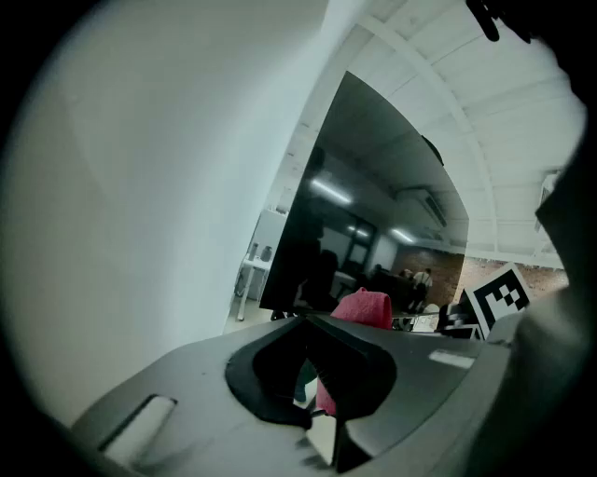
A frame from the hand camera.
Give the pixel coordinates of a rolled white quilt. Rolled white quilt not visible.
